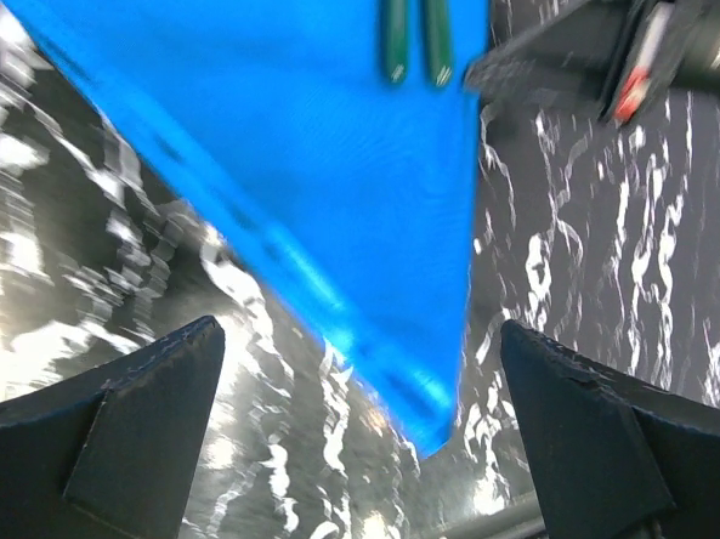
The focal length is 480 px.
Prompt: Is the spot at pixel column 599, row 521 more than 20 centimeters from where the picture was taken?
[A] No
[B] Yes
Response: [A] No

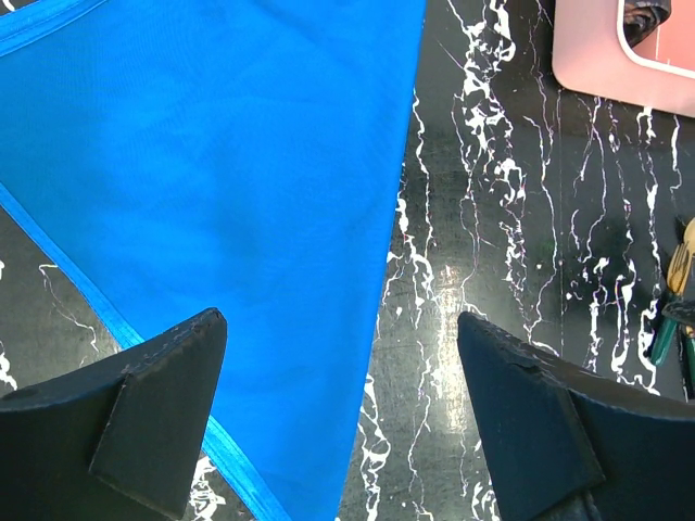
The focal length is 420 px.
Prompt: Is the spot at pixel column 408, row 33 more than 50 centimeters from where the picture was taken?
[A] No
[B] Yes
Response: [A] No

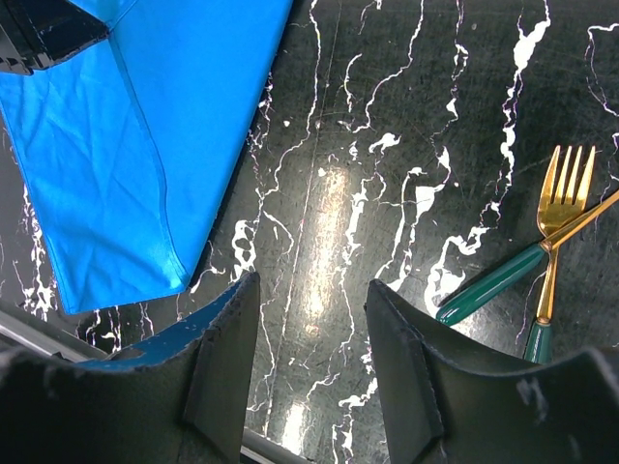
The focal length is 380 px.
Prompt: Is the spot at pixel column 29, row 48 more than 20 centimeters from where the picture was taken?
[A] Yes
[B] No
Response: [A] Yes

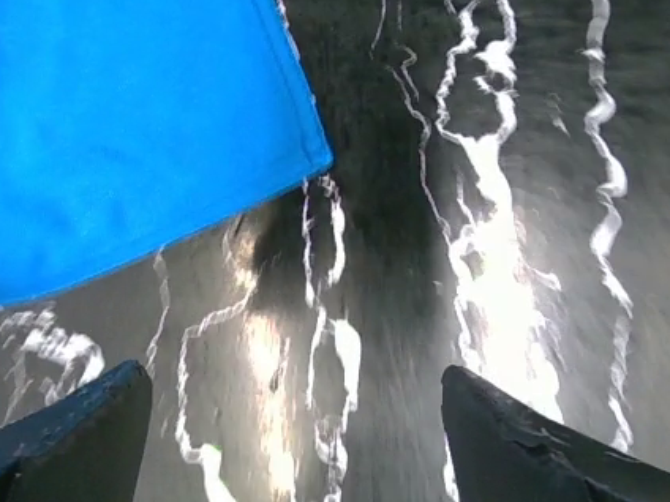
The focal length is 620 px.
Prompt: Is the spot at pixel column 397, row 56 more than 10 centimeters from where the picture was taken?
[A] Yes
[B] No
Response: [A] Yes

